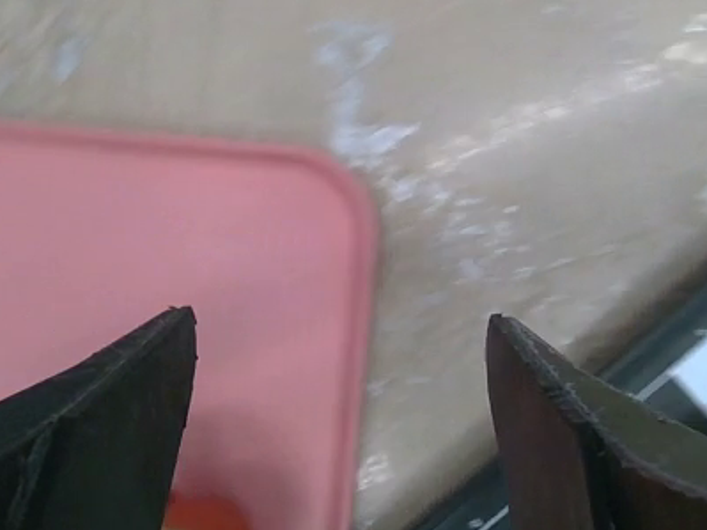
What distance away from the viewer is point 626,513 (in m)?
0.069

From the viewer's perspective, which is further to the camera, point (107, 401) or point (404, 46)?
point (404, 46)

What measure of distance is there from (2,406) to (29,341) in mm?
208

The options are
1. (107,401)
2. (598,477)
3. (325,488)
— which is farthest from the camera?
(325,488)

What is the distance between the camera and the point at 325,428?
0.274 m

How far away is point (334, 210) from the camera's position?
10.47 inches

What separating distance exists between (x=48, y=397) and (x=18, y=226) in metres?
0.208

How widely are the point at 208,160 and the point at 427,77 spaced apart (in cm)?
9.1

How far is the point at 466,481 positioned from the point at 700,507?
0.232 meters

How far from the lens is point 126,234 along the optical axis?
27.6cm

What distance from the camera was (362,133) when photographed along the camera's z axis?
26.7 cm

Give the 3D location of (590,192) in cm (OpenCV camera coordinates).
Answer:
(9.1, -2.8, 26.1)

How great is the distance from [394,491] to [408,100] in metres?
0.154

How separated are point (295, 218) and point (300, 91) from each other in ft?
0.165

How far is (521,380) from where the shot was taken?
0.372 ft

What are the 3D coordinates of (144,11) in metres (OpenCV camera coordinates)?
(-0.083, -0.101, 0.271)

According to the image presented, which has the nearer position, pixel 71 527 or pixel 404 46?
pixel 71 527

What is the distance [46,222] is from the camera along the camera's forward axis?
0.279 m

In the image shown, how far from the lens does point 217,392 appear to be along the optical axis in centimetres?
27.8

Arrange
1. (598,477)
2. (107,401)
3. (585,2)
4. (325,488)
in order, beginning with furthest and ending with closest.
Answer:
1. (325,488)
2. (585,2)
3. (107,401)
4. (598,477)

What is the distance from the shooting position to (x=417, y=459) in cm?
27.7

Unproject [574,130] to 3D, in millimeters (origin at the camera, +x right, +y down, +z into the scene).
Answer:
(85, -52, 259)

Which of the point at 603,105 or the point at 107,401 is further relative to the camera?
the point at 603,105
